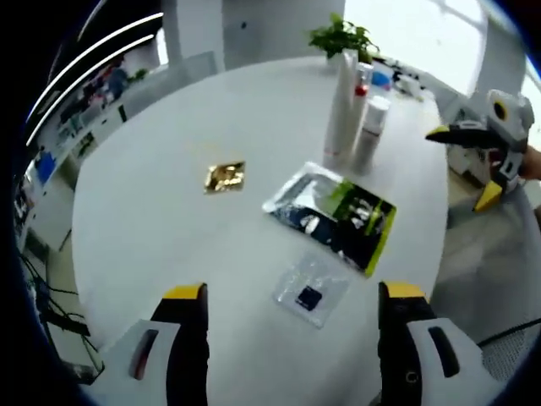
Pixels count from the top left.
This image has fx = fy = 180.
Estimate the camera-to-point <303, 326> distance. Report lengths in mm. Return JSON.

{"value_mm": 155}

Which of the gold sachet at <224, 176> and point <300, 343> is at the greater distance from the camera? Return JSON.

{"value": "gold sachet at <224, 176>"}

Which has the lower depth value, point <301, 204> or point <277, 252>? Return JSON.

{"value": "point <277, 252>"}

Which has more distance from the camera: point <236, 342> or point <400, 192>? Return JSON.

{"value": "point <400, 192>"}

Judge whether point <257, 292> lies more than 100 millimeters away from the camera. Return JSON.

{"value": true}

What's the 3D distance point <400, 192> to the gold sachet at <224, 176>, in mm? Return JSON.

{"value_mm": 290}

